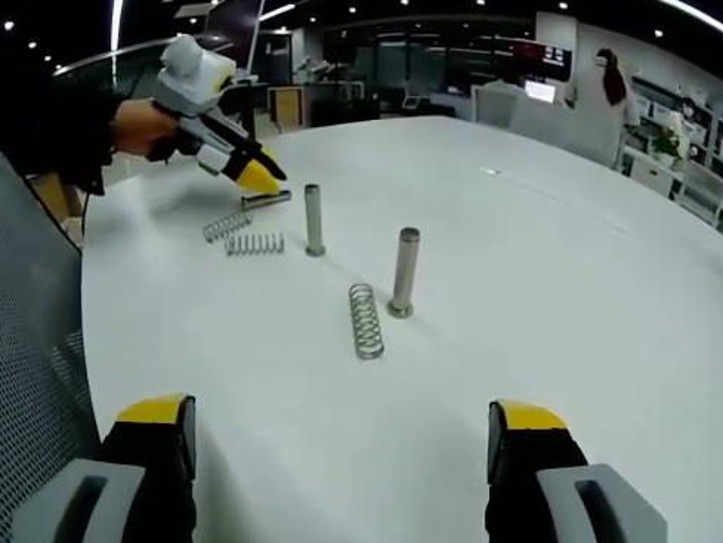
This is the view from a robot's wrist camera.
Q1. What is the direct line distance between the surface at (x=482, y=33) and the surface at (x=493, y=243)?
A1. Around 549.4 cm.

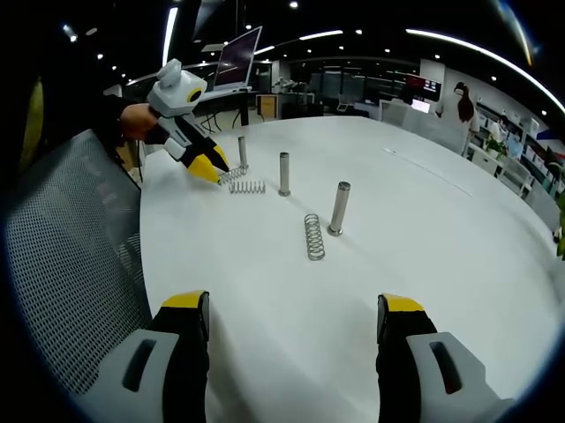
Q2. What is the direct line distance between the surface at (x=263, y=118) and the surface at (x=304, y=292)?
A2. Around 502.3 cm.

